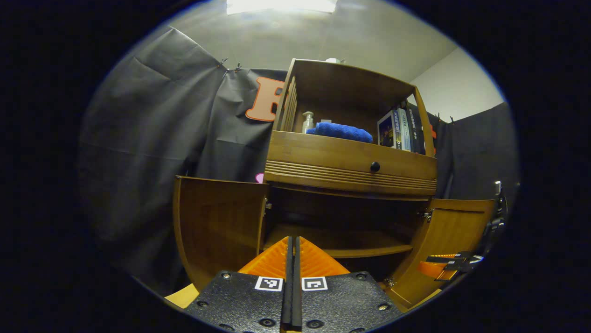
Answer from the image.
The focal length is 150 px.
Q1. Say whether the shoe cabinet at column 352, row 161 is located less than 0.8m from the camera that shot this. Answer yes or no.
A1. Yes

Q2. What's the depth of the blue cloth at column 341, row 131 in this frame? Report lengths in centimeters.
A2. 40.5cm

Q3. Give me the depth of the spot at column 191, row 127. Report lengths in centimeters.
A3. 52.5cm

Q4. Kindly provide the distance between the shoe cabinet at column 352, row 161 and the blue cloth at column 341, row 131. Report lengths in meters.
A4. 0.113m

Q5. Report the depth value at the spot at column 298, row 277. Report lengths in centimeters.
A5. 6.6cm

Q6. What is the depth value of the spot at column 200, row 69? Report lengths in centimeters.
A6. 49.6cm

